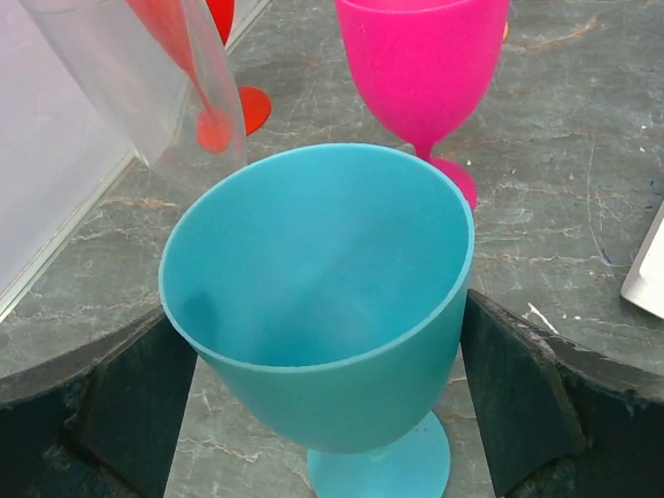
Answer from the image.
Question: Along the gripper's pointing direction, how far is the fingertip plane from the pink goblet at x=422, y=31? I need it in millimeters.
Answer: 103 millimeters

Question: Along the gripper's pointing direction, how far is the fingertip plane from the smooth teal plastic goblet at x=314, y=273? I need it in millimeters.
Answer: 17 millimeters

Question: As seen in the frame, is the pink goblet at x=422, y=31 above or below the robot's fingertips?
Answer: above

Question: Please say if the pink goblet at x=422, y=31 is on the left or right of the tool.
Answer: right

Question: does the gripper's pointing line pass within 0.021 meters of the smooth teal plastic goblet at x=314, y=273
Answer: yes

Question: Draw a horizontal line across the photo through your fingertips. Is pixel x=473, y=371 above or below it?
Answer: below

